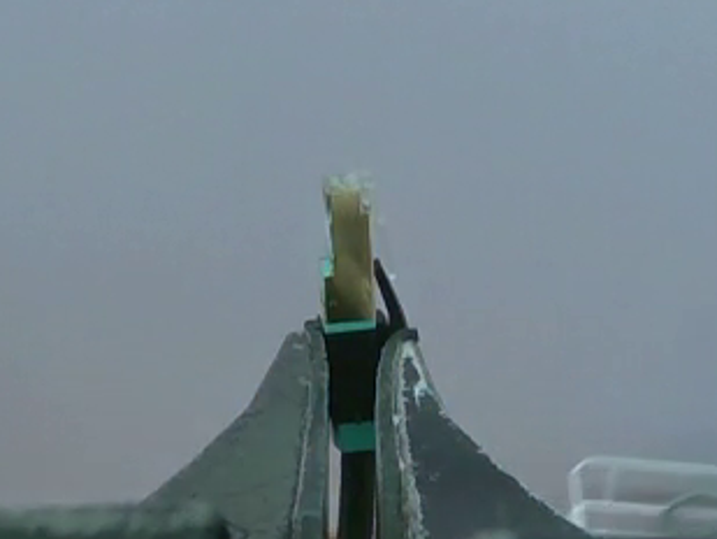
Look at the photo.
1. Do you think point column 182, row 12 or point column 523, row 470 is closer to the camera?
point column 182, row 12
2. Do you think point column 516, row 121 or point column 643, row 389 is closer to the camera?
point column 516, row 121
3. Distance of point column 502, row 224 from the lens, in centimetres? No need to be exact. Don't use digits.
sixty-three centimetres
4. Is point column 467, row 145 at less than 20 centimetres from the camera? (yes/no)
no
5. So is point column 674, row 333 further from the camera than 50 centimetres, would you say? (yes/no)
yes
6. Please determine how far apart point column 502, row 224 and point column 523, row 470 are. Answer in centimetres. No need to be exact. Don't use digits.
twenty-three centimetres
